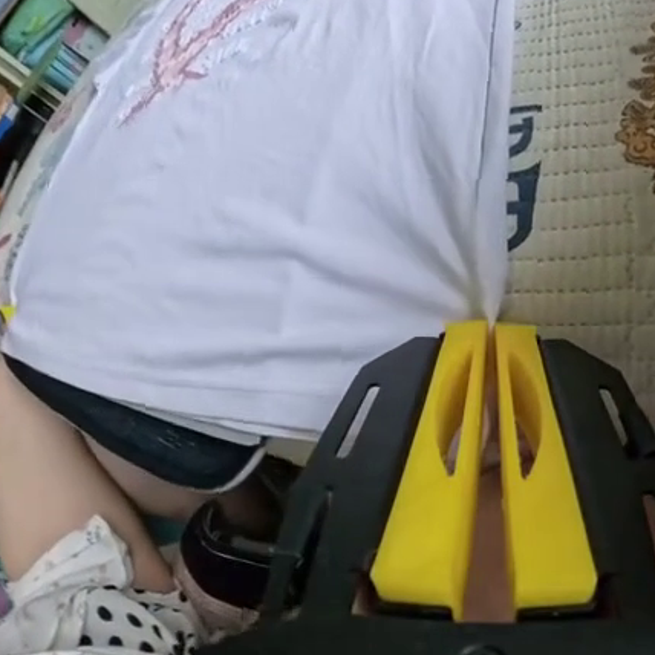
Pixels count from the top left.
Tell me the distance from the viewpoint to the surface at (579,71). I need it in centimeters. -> Its depth is about 22.5 cm.
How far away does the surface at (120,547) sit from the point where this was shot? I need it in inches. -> It's roughly 21.0 in from the lens.
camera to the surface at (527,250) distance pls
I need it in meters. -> About 0.215 m.
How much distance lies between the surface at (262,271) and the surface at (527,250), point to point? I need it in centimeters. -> ~17.5 cm
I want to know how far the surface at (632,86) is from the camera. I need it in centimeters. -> Depth: 20.1 cm.
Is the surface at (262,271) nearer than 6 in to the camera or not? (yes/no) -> No
